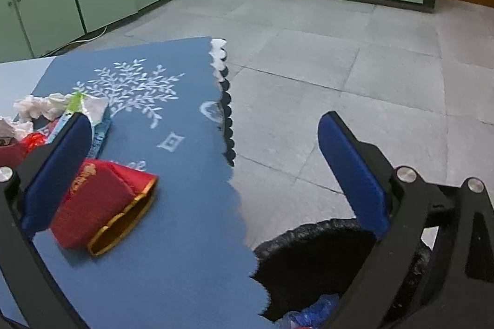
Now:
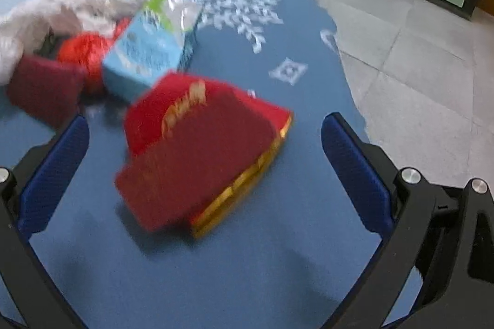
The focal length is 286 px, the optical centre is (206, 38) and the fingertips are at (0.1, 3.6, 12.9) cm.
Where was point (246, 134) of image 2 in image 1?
[111, 193]
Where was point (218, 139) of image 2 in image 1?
[97, 197]
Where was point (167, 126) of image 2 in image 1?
[73, 190]
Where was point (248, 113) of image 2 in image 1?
[117, 181]
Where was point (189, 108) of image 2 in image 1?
[85, 179]
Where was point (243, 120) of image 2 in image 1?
[113, 186]
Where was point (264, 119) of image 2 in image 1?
[127, 185]
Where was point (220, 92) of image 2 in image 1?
[101, 169]
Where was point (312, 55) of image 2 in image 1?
[191, 126]
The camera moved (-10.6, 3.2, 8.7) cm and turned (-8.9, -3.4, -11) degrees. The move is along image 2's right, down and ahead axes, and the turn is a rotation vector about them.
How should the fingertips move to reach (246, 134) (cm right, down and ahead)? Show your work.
Match in image 1: (111, 193)
Lens distortion: too large to triangulate
Depth ~ 13.5 cm
Right of the camera ~ 2.0 cm
Down from the camera ~ 4.8 cm
Offset = (right, down, depth) - fingertips = (2.0, 4.8, 13.5) - (0.1, 3.6, 12.9) = (1.9, 1.2, 0.6) cm
Between the fingers? maybe
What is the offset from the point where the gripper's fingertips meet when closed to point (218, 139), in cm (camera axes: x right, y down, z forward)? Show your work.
Match in image 1: (97, 197)
Lens distortion: too large to triangulate
Depth ~ 13.4 cm
Right of the camera ~ 0.6 cm
Down from the camera ~ 5.0 cm
Offset = (right, down, depth) - fingertips = (0.6, 5.0, 13.4) - (0.1, 3.6, 12.9) = (0.5, 1.4, 0.5) cm
Between the fingers? maybe
